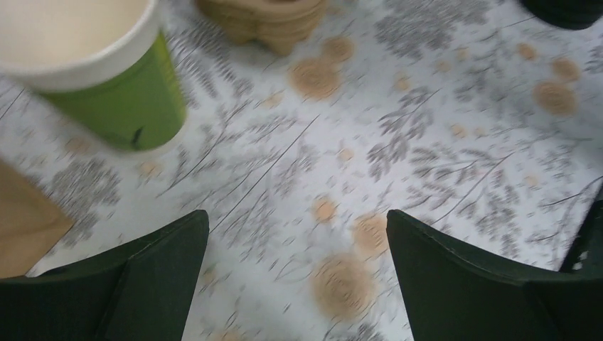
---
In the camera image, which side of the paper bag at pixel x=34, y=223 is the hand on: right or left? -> Right.
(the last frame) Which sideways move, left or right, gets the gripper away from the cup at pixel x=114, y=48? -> Right.
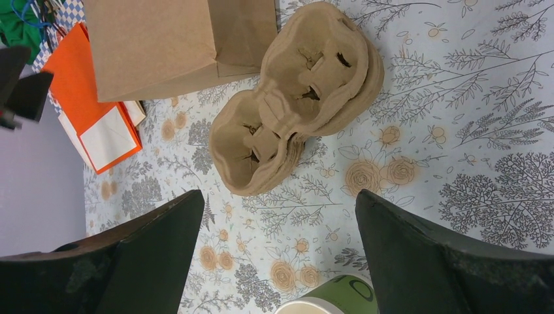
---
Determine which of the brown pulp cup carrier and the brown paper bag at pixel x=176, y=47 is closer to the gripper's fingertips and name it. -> The brown pulp cup carrier.
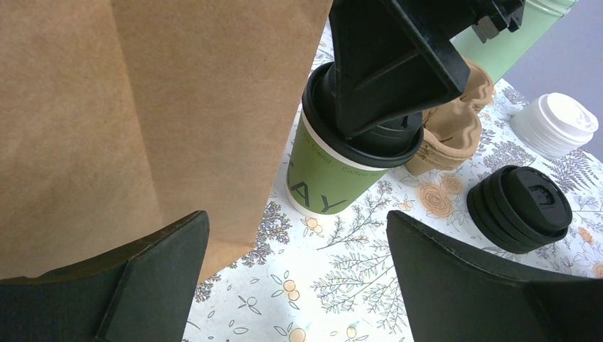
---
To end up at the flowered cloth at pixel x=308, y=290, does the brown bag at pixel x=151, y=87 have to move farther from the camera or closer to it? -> Farther.
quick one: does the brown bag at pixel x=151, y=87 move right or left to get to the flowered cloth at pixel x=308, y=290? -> Right.
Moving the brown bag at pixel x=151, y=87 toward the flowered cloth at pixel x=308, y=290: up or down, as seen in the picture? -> Down.
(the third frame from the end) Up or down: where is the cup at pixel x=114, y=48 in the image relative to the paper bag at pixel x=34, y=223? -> Up.
